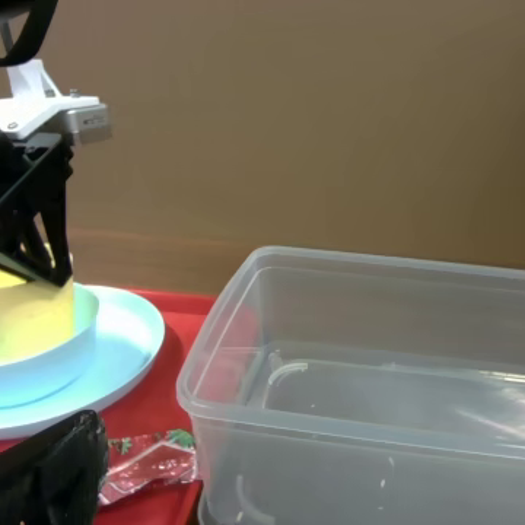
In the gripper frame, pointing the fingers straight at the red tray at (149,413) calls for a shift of 133 mm to the left and 168 mm down.
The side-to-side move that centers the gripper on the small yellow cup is 214 mm to the left.
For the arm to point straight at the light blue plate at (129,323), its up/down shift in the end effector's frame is 155 mm down.
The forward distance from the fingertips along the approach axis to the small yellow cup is 201 mm.
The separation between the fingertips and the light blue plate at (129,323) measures 375 mm.
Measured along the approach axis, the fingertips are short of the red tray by 189 mm.
